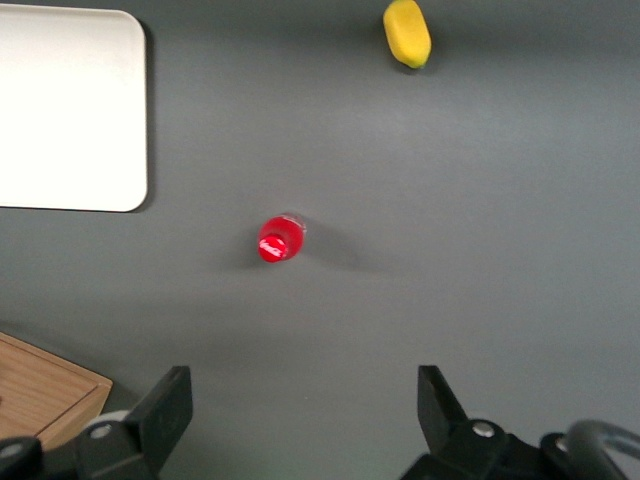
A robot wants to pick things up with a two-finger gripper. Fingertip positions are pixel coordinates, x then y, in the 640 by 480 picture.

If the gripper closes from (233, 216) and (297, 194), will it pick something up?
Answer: No

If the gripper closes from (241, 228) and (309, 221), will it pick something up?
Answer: No

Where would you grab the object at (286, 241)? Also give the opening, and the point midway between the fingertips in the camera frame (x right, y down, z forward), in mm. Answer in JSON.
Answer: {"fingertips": [[242, 243], [311, 239]], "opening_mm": 79, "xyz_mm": [-55, 1, 445]}

